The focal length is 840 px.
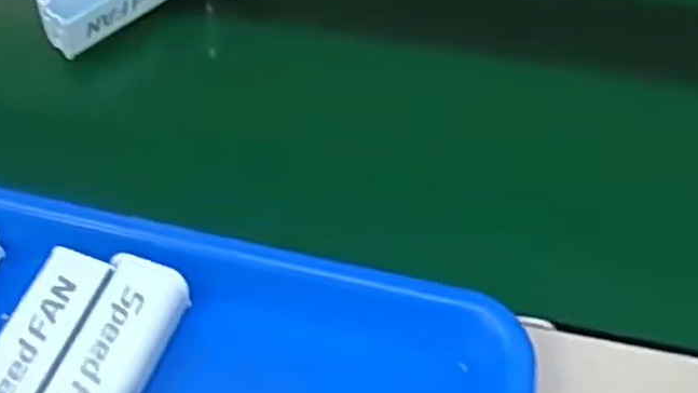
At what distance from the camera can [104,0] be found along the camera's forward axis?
1.465ft

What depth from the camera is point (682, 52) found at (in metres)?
0.562

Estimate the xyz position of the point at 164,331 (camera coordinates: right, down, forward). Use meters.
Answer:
(-0.079, 0.057, 0.354)

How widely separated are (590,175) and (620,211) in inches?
1.16

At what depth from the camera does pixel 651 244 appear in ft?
1.856

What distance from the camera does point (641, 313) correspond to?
1.838 feet

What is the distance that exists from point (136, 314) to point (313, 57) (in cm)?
28.1

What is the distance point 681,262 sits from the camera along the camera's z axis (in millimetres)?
558

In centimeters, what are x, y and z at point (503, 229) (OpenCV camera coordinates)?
(10.4, 2.1, 59.8)

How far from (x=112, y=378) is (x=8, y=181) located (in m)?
0.599

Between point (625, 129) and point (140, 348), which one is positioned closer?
point (140, 348)

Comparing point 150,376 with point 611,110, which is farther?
point 611,110

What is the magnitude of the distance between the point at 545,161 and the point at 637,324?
0.386 ft

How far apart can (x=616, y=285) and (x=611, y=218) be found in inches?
1.70

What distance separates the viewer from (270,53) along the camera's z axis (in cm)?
56.8

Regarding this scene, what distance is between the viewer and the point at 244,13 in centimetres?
53.8

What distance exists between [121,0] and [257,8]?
0.365ft

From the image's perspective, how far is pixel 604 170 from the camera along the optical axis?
22.74 inches

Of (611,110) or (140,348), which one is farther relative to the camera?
(611,110)

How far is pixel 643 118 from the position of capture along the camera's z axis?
571 mm

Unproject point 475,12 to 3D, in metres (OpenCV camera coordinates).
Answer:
(0.086, -0.128, 0.582)
